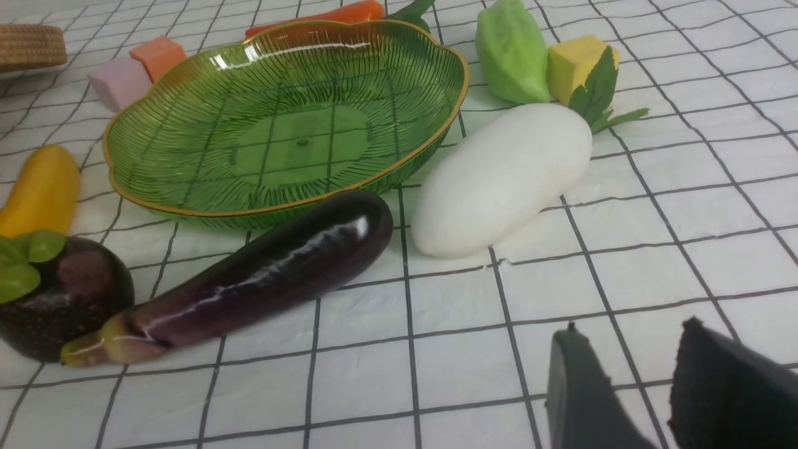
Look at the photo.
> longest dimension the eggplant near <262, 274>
6 in
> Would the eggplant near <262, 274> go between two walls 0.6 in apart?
No
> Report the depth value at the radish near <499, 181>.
12 in
